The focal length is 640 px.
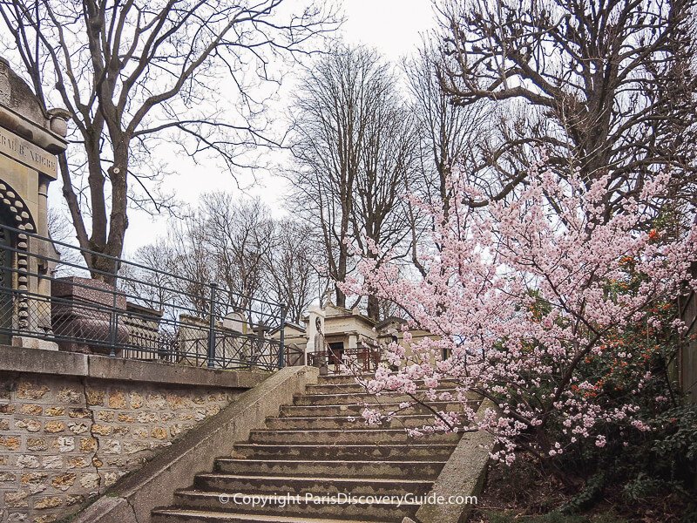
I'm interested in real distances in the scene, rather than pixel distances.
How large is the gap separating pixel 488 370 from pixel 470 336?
372 mm

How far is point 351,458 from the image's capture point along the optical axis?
7254mm

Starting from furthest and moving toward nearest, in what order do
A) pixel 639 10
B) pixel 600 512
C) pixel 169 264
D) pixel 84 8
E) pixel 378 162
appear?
1. pixel 169 264
2. pixel 378 162
3. pixel 84 8
4. pixel 639 10
5. pixel 600 512

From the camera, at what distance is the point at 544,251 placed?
19.9ft

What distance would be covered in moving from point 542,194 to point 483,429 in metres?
2.39

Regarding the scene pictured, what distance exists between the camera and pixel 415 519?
18.5 ft

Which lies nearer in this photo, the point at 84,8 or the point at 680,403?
the point at 680,403

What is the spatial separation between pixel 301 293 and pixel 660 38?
2239cm

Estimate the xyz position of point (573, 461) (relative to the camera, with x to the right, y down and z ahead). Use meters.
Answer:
(2.21, 1.96, 6.24)

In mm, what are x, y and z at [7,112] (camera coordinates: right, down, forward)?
(-4334, -1899, 8070)

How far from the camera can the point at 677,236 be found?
22.8 feet

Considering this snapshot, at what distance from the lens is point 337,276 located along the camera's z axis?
23094 millimetres

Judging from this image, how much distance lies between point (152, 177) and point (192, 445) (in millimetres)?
9851

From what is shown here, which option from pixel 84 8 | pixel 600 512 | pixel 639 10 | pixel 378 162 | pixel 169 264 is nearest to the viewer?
pixel 600 512

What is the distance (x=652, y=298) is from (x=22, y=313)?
277 inches

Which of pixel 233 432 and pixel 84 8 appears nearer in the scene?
pixel 233 432

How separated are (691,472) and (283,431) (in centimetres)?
465

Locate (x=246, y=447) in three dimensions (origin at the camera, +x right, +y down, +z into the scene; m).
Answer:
(-1.26, 2.31, 7.88)

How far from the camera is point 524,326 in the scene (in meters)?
6.40

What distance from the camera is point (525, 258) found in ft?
19.3

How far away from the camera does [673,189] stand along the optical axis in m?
9.12

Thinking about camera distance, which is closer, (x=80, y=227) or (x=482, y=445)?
(x=482, y=445)

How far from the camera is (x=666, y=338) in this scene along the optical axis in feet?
21.3
